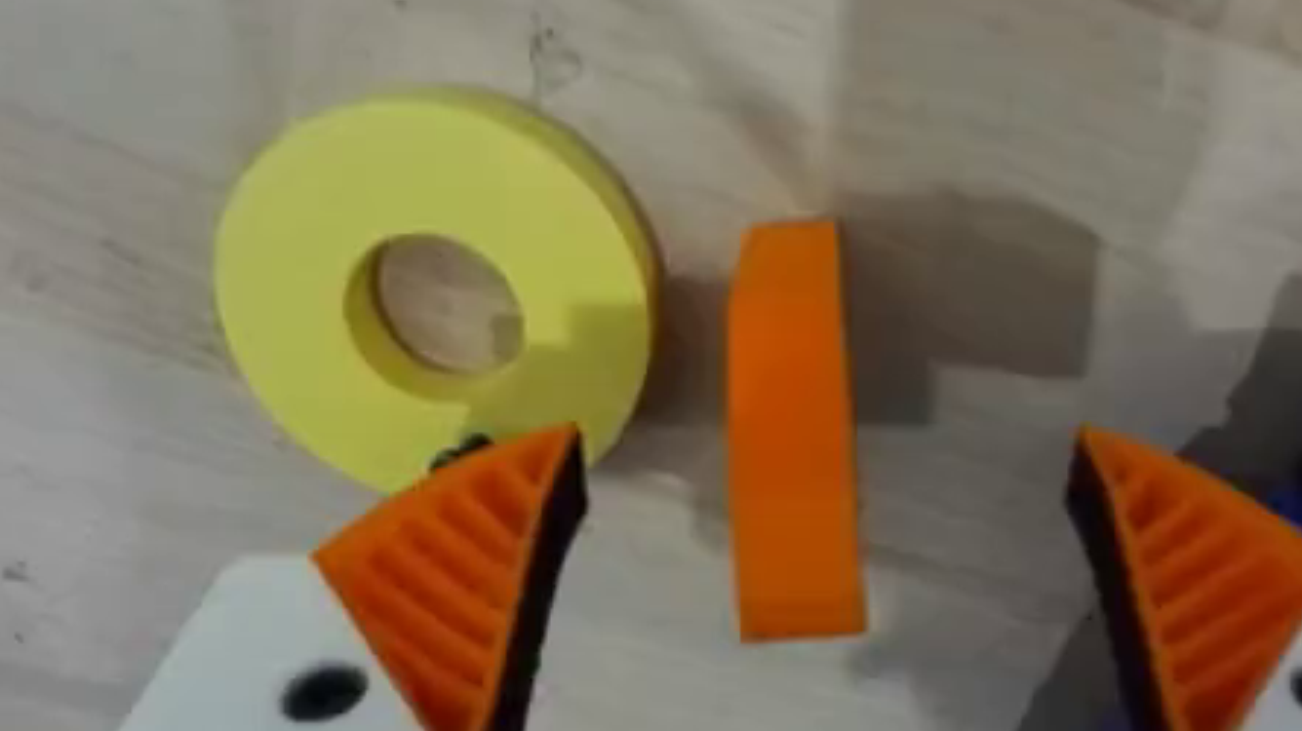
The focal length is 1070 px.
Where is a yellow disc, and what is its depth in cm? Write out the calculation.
Position in the image: (431, 162)
Opposite edges: (223, 319), (650, 251)
Apparent span = √((650 - 223)² + (319 - 251)²) = 432 px
Actual span ≈ 9.0 cm
Depth = focal length × actual span / apparent span = 1070 × 9.0 / 432 = 22.3 cm
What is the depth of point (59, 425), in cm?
24.9
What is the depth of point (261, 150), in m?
0.221
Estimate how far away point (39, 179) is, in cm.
22.4
